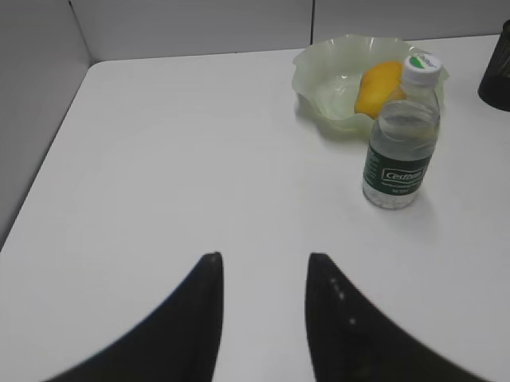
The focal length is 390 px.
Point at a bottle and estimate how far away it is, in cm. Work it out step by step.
Pixel: (406, 125)
Opposite edges: (375, 123), (436, 138)
Span in pixels = sqrt((436 - 375)^2 + (138 - 123)^2) = 63 px
Physical span: about 5.8 cm
Depth = focal length * physical span / span in pixels = 390 * 5.8 / 63 = 35.9 cm
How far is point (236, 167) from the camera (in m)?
0.497
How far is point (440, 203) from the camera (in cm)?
44.0
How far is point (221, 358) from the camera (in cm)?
33.6
